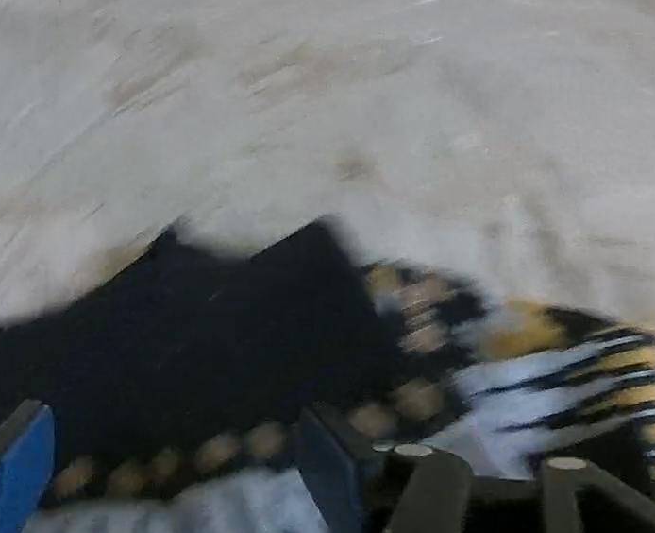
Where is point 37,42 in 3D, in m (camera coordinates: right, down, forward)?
(-0.157, -0.125, 0.350)

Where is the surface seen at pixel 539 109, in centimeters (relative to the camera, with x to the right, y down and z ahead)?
(8.4, -6.0, 26.1)

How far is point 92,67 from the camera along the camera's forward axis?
0.33 meters

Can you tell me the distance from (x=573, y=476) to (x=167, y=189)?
0.693 ft

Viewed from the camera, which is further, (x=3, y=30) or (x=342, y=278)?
(x=3, y=30)

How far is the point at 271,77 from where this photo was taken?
296mm

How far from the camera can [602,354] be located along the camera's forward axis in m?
0.19

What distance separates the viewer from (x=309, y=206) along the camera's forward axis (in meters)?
0.25

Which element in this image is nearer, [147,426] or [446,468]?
[446,468]

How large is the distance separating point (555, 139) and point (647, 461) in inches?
5.01

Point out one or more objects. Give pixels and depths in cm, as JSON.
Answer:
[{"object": "bedspread", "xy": [262, 15], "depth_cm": 32.4}]

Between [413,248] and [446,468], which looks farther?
[413,248]

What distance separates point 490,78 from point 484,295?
0.10m

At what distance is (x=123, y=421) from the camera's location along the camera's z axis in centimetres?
20.4

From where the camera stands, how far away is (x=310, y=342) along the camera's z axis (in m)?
0.21

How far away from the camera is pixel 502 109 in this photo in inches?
10.39

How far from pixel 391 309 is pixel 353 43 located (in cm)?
13.9

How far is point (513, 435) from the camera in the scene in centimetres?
18.8
